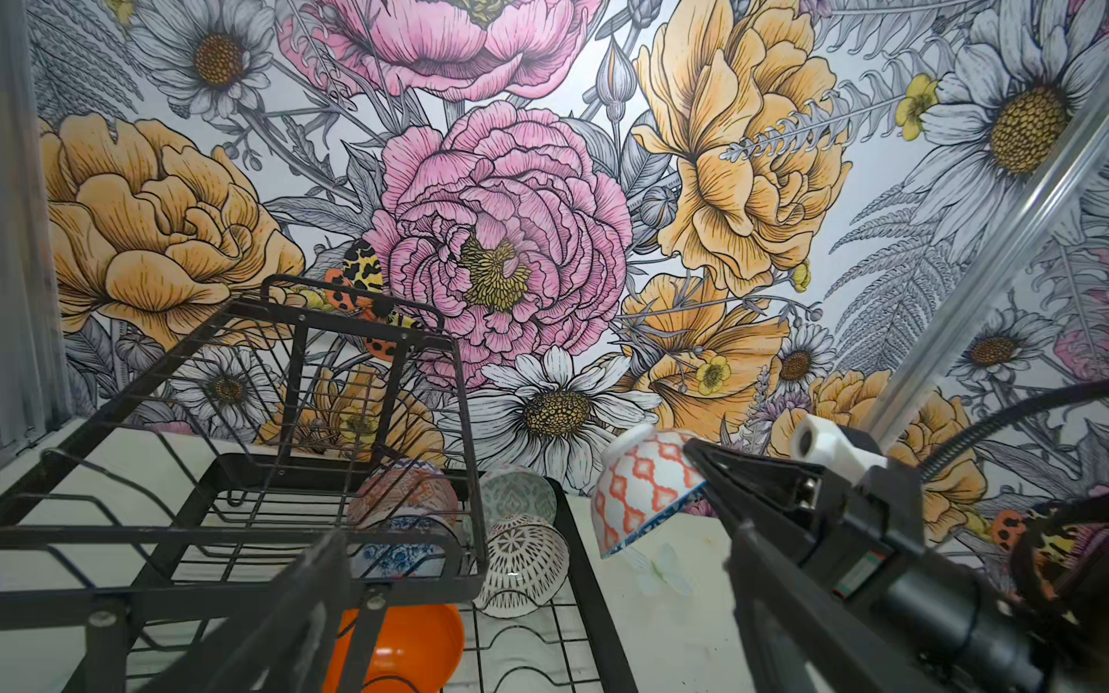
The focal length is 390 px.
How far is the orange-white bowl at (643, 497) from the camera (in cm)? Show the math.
Physical span ≈ 5.8 cm
Opposite edges: (614, 441), (665, 519)
Span in pixels = √((665 - 614)² + (519 - 441)²) = 93 px
Depth = focal length × physical span / span in pixels = 390 × 5.8 / 93 = 24.3 cm
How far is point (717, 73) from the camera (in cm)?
45.7
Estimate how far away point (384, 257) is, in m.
0.477
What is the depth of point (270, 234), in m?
0.448
